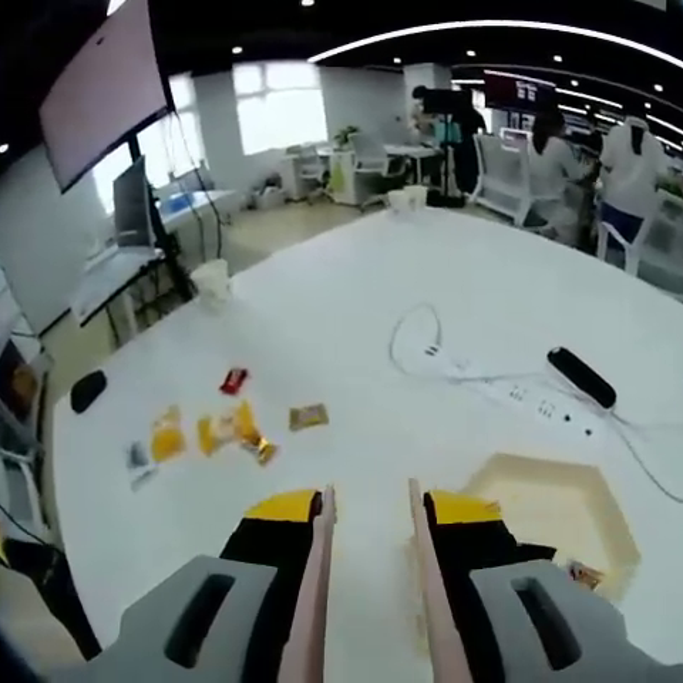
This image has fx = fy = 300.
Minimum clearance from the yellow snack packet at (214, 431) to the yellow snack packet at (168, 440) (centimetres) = 2
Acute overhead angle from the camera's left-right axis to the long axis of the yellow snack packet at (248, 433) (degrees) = 56
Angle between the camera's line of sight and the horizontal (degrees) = 40
